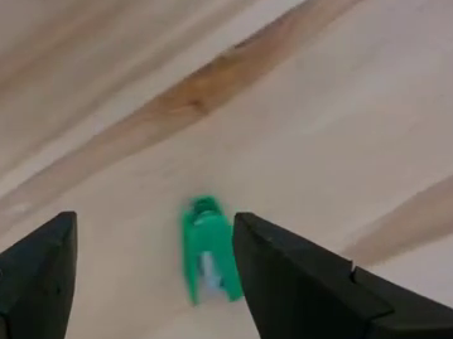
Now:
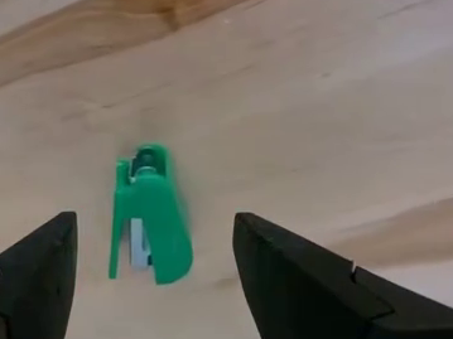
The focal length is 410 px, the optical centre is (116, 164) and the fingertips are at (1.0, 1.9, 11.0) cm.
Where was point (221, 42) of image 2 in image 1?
[240, 113]
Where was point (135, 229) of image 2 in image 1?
[206, 260]
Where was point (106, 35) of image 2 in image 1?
[157, 128]
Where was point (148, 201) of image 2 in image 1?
[210, 236]
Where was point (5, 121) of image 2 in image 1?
[95, 200]
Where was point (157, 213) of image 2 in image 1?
[219, 244]
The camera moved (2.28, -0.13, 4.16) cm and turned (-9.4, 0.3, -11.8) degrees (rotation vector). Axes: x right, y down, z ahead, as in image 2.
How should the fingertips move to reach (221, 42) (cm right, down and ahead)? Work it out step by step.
Match in image 1: (240, 113)
Lens distortion: small
Corrected for the turn = (240, 113) rotated by (9.4, -0.3, 11.8) degrees = (256, 71)
Shift in x = 256 - 221 = 35 px
Pixels from centre = 256 - 116 = 140 px
Depth = (focal length × move right - pixels from centre × move ahead) / shift = (410 × 2.28 - 140 × 4.16) / 35 = (934.8 - 582.4) / 35 = 352.4 / 35 = 10.1 cm
Right of the camera = (x - centre x) × depth / focal length = (221 - 116) × 10.1 / 410 = 2.6 cm
Down from the camera = (y - centre y) × depth / focal length = (42 - 164) × 10.1 / 410 = -3.0 cm
Offset = (right, down, depth) - fingertips = (2.6, -3.0, 10.1) - (1.0, 1.9, 11.0) = (1.6, -4.9, -0.9) cm
Between the fingers? no
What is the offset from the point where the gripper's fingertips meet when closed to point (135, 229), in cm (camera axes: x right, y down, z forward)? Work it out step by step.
Match in image 1: (206, 260)
Lens distortion: small
Corrected for the turn = (206, 260) rotated by (9.4, -0.3, 11.8) degrees = (187, 207)
Shift in x = 187 - 135 = 52 px
Pixels from centre = 187 - 116 = 71 px
Depth = (focal length × move right - pixels from centre × move ahead) / shift = (410 × 2.28 - 71 × 4.16) / 52 = (934.8 - 295.36) / 52 = 639.44 / 52 = 12.3 cm
Right of the camera = (x - centre x) × depth / focal length = (135 - 116) × 12.3 / 410 = 0.6 cm
Down from the camera = (y - centre y) × depth / focal length = (229 - 164) × 12.3 / 410 = 1.9 cm
Offset = (right, down, depth) - fingertips = (0.6, 1.9, 12.3) - (1.0, 1.9, 11.0) = (-0.4, 0.0, 1.3) cm
Between the fingers? maybe
